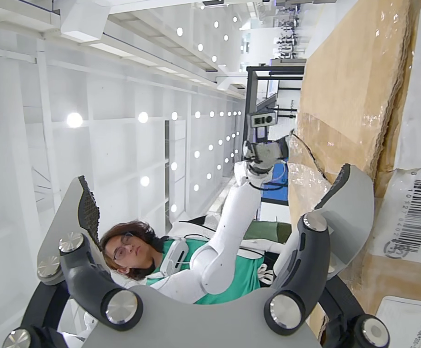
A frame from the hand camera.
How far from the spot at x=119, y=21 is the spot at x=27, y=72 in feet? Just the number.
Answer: 6.0
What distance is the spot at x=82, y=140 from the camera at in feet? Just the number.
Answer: 12.1
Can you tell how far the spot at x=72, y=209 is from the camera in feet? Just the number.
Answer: 0.3
